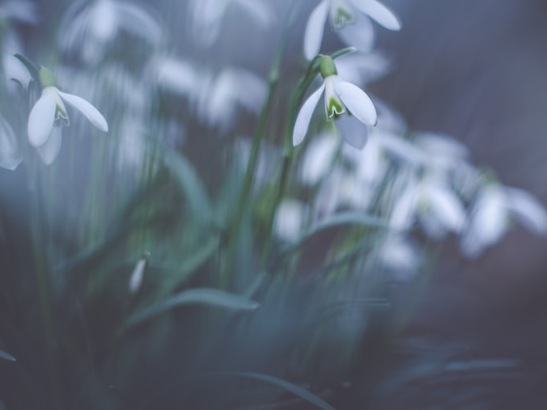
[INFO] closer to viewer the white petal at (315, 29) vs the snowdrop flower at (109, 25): The white petal.
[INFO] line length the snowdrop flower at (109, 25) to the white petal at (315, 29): 8.2 cm.
